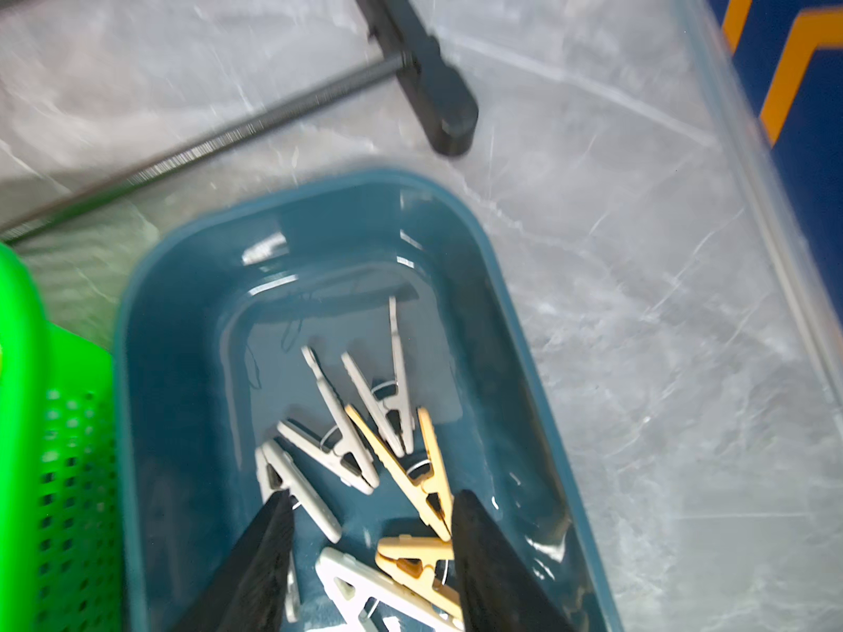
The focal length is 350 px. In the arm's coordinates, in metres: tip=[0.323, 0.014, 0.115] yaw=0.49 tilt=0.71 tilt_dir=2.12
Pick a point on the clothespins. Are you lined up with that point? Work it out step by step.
Clothespins: at (370, 437)
Where the gripper would land if it went straight down: (382, 458)
Error right in the picture ≈ -0.006 m
Error up in the picture ≈ 0.010 m
Picture right, in the arm's axes = (cos(yaw), sin(yaw)) = (cos(0.49), sin(0.49)) = (0.882, 0.471)
Picture up, in the arm's axes = (-sin(yaw), cos(yaw)) = (-0.471, 0.882)
Move = error right * picture right + error up * picture up = -0.006 * (0.882, 0.471) + 0.010 * (-0.471, 0.882) = (-0.010, 0.006) m
Goal = tip + move = (0.323, 0.014) + (-0.010, 0.006) = (0.313, 0.020) m
Distance to move = sqrt((-0.010)^2 + 0.006^2) = 0.012 m
Lined up (within 0.02 m)? 0.012 < 0.02, so yes
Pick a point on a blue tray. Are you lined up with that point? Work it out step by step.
Blue tray: at (183, 328)
Where the gripper would land if it went straight down: (382, 458)
Error right in the picture ≈ -0.102 m
Error up in the picture ≈ 0.060 m
Picture right, in the arm's axes = (cos(yaw), sin(yaw)) = (cos(0.49), sin(0.49)) = (0.882, 0.471)
Picture up, in the arm's axes = (-sin(yaw), cos(yaw)) = (-0.471, 0.882)
Move = error right * picture right + error up * picture up = -0.102 * (0.882, 0.471) + 0.060 * (-0.471, 0.882) = (-0.118, 0.005) m
Goal = tip + move = (0.323, 0.014) + (-0.118, 0.005) = (0.205, 0.019) m
Distance to move = sqrt((-0.118)^2 + 0.005^2) = 0.118 m
Lined up (within 0.02 m)? 0.118 >= 0.02, so no
